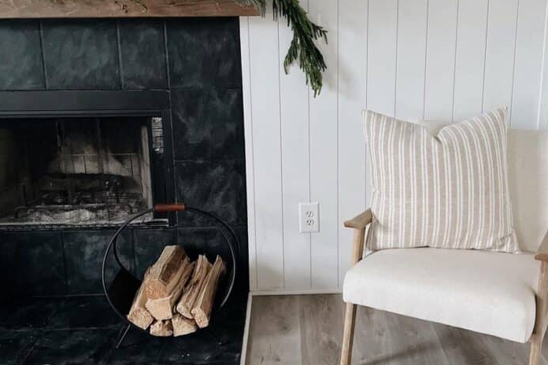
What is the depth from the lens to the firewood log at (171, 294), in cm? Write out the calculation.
Edges: (187, 262), (160, 320)
Real size across the line of sight ≈ 24.8 cm
Size in pixels = √((187 − 160)² + (320 − 262)²) = 64 px
Focal length ≈ 570 px
Distance = focal length × real size / size in pixels = 570 × 24.8 / 64 = 220.9 cm
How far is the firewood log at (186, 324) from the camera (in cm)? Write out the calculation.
Edges: (171, 325), (196, 325)
Real size across the line of sight ≈ 9.8 cm
Size in pixels = 196 − 171 = 25 px
Distance = focal length × real size / size in pixels = 570 × 9.8 / 25 = 223.4 cm
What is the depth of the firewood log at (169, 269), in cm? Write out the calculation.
Edges: (181, 247), (148, 298)
Real size across the line of sight ≈ 25.4 cm
Size in pixels = √((181 − 148)² + (298 − 247)²) = 61 px
Distance = focal length × real size / size in pixels = 570 × 25.4 / 61 = 237.3 cm
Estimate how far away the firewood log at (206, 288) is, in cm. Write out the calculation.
Edges: (218, 256), (197, 327)
Real size across the line of sight ≈ 29.4 cm
Size in pixels = √((218 − 197)² + (327 − 256)²) = 74 px
Distance = focal length × real size / size in pixels = 570 × 29.4 / 74 = 226.5 cm
